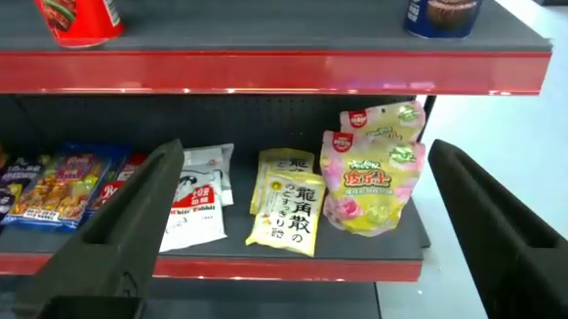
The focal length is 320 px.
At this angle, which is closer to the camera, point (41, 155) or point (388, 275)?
point (388, 275)

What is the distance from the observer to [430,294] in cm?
108.1

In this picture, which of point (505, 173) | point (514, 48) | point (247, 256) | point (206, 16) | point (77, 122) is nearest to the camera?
point (514, 48)

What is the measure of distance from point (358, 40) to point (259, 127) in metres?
0.478

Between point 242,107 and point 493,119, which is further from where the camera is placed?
point 493,119

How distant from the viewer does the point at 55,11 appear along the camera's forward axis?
0.283 metres

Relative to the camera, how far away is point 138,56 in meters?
0.307

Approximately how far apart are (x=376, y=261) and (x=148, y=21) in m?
0.540

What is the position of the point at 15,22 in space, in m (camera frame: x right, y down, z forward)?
(-0.307, -0.156, 0.364)

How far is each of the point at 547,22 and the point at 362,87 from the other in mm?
2955

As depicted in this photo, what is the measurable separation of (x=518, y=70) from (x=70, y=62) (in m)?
0.434

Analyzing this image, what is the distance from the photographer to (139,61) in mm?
310

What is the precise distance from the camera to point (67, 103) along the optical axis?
2.401 ft

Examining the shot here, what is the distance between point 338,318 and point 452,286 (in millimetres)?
460

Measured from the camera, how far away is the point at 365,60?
1.005 feet

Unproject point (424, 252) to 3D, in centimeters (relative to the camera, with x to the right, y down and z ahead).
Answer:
(52.0, 34.4, 118.8)

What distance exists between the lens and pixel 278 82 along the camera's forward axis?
12.33 inches

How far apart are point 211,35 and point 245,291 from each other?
0.830 m

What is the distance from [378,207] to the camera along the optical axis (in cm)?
59.7

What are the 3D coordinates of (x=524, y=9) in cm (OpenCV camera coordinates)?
(188.5, -117.8, 253.7)

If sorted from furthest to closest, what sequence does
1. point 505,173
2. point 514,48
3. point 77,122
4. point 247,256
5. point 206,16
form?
point 505,173
point 77,122
point 247,256
point 206,16
point 514,48

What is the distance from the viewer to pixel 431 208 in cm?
132.4
